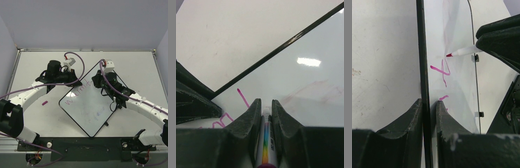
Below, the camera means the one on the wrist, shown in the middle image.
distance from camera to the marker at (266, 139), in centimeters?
8.6
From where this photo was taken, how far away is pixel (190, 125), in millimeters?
208
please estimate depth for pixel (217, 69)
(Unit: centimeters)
44.8
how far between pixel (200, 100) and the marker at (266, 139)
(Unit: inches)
4.6
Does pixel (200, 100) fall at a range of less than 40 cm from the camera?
Yes
